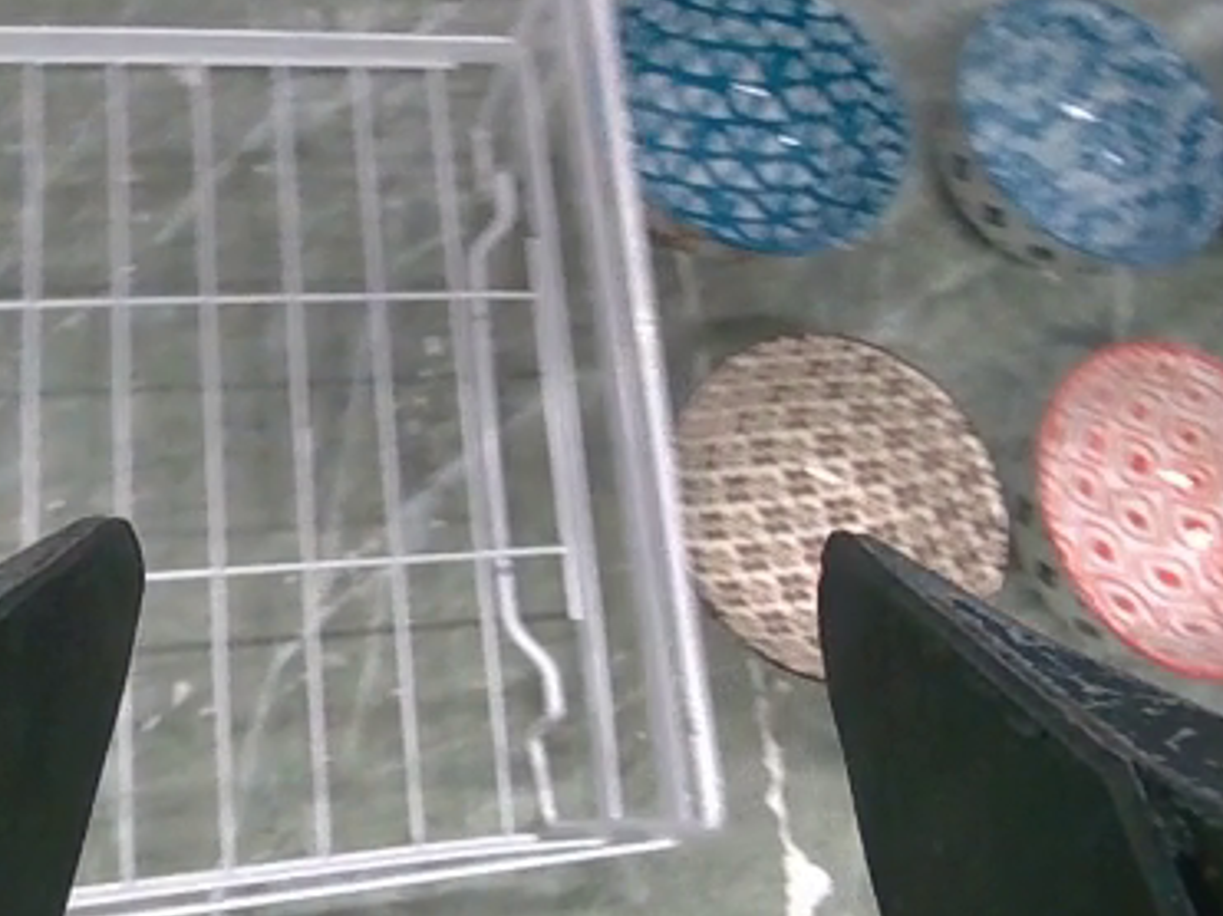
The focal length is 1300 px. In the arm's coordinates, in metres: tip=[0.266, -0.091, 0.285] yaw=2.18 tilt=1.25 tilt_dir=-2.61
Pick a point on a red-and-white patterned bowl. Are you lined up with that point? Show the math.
Red-and-white patterned bowl: at (1188, 515)
Where the gripper would land if it went straight down: (289, 760)
Gap right in the image ≈ 0.328 m
Gap up in the image ≈ 0.097 m
Image right, in the arm's axes = (cos(yaw), sin(yaw)) = (cos(2.18), sin(2.18)) = (-0.572, 0.820)
Image up, in the arm's axes = (-sin(yaw), cos(yaw)) = (-0.820, -0.572)
Move = gap right × image right + gap up × image up = 0.328 × (-0.572, 0.820) + 0.097 × (-0.820, -0.572) = (-0.267, 0.213) m
Target = tip + move = (0.266, -0.091) + (-0.267, 0.213) = (-0.001, 0.122) m
Distance to move = √((-0.267)² + 0.213²) = 0.342 m
Lined up (within 0.02 m)? 0.342 ≥ 0.02, so no
